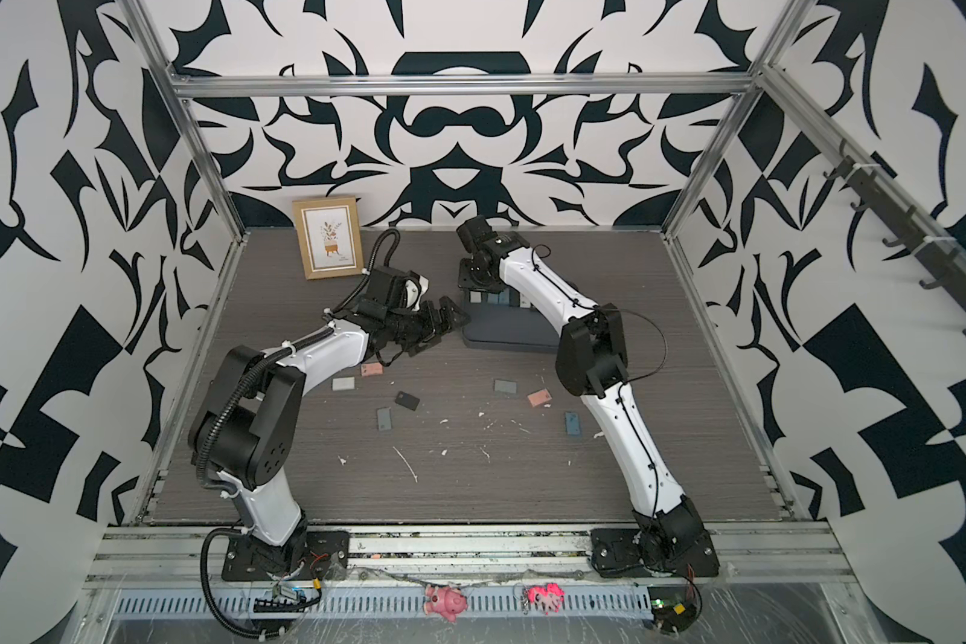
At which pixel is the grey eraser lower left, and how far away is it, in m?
(383, 415), 0.901 m
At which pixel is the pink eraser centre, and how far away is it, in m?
(542, 396), 0.928 m
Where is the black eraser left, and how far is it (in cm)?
(407, 400), 93.0 cm
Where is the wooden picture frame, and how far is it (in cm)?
(331, 238), 108.1 cm
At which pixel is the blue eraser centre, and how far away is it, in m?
(572, 418), 0.895 m
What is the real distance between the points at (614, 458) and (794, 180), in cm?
62.1
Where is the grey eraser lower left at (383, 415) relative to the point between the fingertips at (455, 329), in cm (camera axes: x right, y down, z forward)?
-14.1, 16.9, 0.1
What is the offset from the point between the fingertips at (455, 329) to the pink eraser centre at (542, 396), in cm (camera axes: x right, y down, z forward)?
17.8, 13.9, 2.9
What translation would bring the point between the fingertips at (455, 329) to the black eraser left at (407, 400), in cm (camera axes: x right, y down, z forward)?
-9.7, 14.8, 3.1
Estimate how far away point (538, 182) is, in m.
1.170
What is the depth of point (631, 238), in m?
1.239
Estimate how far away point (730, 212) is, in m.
1.043
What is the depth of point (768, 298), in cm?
91.9
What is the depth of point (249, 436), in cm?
47.9
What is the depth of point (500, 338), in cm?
99.4
